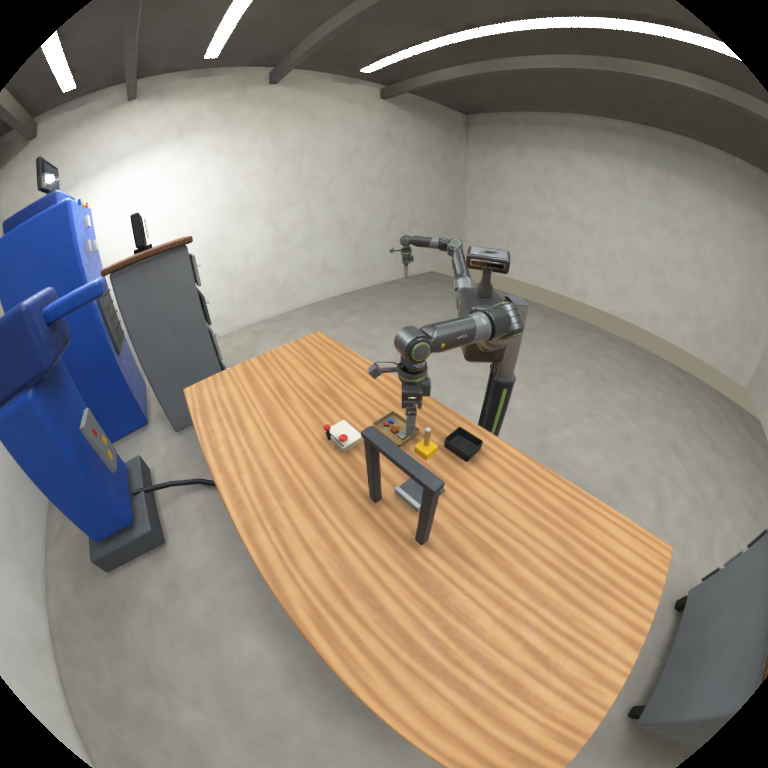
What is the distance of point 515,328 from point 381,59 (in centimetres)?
512.1

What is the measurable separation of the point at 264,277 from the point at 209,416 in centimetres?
358.4

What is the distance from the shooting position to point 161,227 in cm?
268.2

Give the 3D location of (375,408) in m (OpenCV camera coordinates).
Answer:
(-0.038, 0.109, 1.288)

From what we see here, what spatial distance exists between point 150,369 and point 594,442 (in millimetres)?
3967

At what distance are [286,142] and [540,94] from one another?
467.6cm

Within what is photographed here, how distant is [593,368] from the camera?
10.186ft

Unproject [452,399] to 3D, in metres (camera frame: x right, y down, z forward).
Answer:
(0.648, 0.147, 2.697)

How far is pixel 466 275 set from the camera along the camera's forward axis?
1420 mm

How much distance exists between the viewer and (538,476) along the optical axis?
94.1cm

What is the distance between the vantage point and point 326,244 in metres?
4.60

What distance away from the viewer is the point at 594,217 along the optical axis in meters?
4.20

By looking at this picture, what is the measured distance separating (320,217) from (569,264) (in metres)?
5.25

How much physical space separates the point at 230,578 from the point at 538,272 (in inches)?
293.86

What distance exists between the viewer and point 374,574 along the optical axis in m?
0.70

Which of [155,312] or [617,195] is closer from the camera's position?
[155,312]

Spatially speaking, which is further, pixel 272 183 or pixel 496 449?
pixel 272 183

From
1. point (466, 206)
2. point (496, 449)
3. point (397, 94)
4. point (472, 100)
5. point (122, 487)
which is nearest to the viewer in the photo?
point (496, 449)

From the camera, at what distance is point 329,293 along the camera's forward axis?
5121 millimetres

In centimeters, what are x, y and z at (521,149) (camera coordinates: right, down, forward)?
(310.8, -530.0, 453.7)

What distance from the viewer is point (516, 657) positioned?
17.85 inches

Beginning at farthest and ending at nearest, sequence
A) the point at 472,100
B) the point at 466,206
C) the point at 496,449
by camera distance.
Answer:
1. the point at 466,206
2. the point at 472,100
3. the point at 496,449
